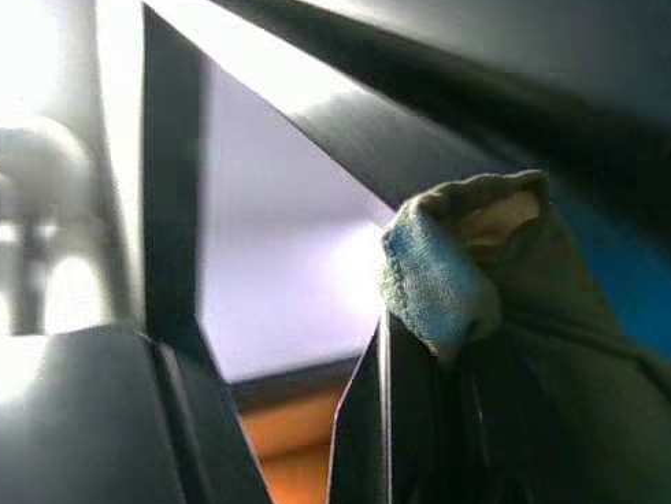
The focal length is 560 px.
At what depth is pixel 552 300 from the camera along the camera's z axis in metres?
0.085

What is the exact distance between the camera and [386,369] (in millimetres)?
76

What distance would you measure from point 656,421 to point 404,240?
0.146ft

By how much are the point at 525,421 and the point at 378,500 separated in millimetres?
20

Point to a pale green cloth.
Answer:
(485, 266)

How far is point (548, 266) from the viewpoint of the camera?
8.8 centimetres

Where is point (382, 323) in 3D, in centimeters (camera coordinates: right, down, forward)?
(0.7, 1.0, 8.0)

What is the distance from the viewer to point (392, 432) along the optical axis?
0.071 metres

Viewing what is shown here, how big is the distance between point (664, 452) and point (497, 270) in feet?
0.113

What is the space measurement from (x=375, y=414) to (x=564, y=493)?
2.4cm

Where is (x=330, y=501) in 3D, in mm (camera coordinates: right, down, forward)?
(0, 31, 71)

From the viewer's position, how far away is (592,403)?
0.266ft

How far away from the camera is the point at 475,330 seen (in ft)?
0.242

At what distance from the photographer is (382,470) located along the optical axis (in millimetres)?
69

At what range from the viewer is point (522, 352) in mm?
84
